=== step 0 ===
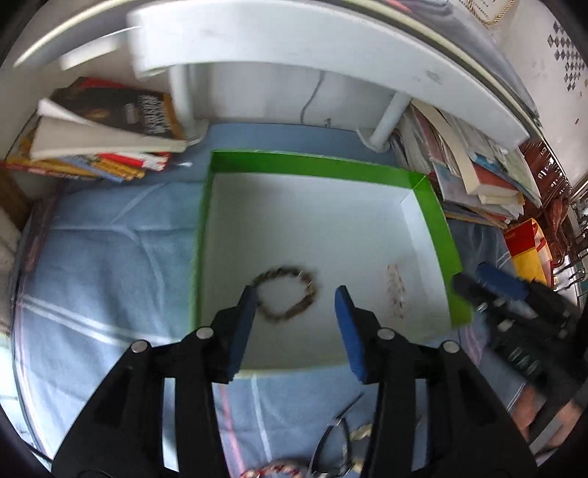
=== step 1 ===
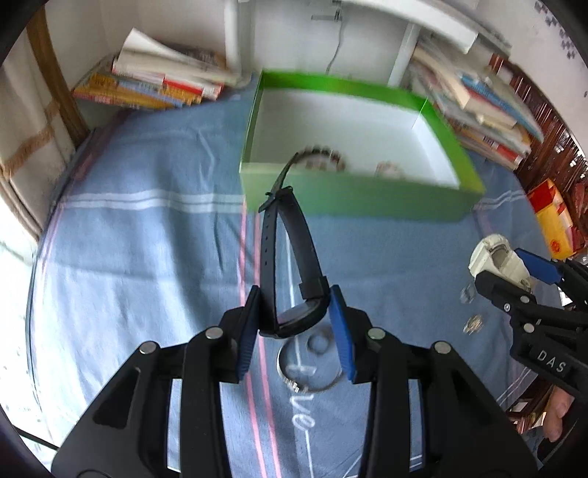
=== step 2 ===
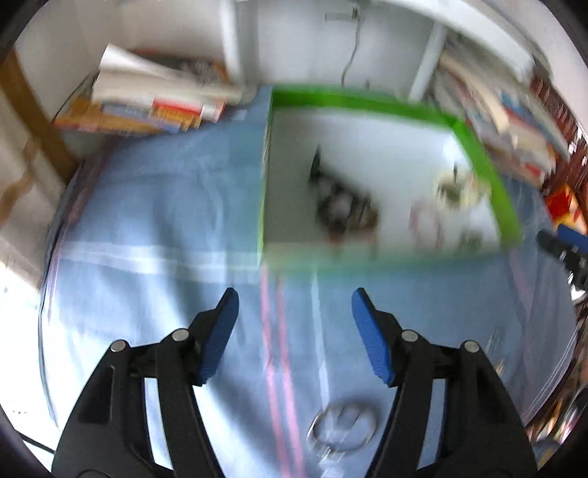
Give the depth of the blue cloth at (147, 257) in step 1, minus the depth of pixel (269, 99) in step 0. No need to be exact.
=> -152 mm
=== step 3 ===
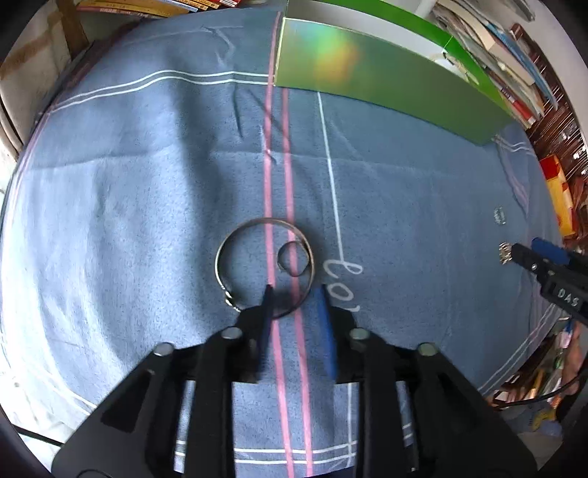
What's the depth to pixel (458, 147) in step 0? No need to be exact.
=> 230 mm
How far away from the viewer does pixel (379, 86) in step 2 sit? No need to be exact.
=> 397 mm
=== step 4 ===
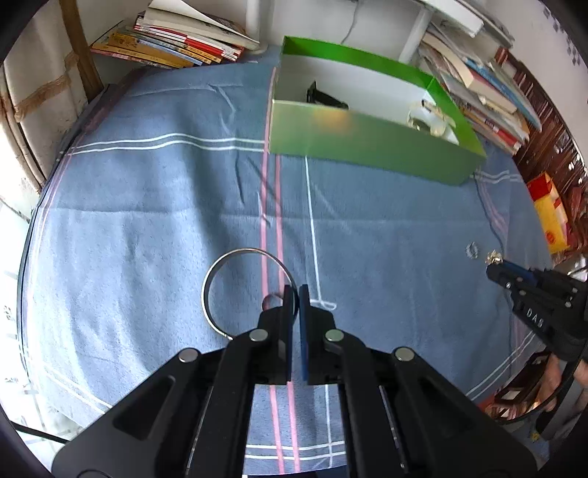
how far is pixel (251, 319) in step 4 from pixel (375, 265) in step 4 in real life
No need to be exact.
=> 123 mm
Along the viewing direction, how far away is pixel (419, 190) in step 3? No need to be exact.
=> 169 mm
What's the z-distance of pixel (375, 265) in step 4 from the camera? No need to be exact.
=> 206 mm
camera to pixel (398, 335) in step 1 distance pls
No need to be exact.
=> 192 mm
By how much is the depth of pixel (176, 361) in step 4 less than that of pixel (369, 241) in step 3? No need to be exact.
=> 90 mm
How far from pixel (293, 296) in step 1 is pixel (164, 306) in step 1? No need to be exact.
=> 127 mm
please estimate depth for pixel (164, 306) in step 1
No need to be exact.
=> 185 mm
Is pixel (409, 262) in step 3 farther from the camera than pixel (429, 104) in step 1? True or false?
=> false
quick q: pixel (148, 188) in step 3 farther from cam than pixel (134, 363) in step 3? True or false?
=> true
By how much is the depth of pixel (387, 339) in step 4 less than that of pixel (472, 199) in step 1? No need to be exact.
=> 29 mm
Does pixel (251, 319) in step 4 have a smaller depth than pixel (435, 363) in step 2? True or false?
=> false
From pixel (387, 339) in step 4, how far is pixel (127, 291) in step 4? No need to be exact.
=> 245 mm
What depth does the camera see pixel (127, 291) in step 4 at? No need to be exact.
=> 162 mm
